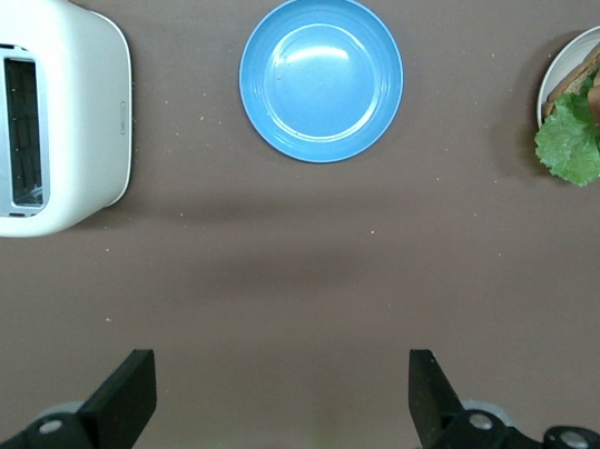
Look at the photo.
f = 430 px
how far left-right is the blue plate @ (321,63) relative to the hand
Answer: right: 2.2 centimetres
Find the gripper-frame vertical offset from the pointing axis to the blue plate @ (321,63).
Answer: up: 19.3 centimetres
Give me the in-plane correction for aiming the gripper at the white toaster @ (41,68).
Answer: left: 21.8 centimetres, then up: 15.3 centimetres
